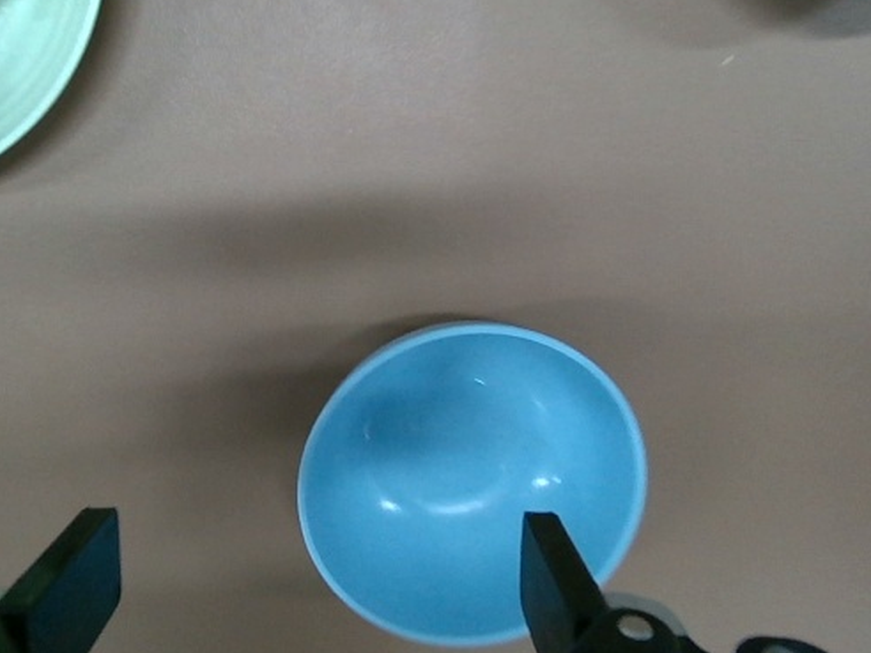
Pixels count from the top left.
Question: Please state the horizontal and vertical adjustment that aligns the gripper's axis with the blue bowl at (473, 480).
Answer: Right by 5.7 cm, down by 4.4 cm

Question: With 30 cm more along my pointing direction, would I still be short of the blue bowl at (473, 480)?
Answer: No

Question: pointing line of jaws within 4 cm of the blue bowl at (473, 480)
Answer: No

